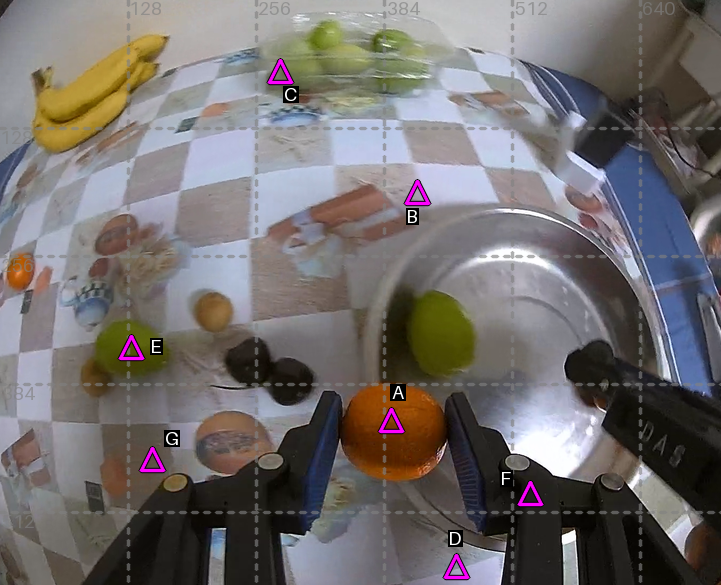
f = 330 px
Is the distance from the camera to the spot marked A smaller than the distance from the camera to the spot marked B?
Yes.
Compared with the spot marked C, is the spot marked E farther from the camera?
No.
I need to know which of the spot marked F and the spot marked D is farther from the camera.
The spot marked D.
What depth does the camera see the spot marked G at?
16.5 cm.
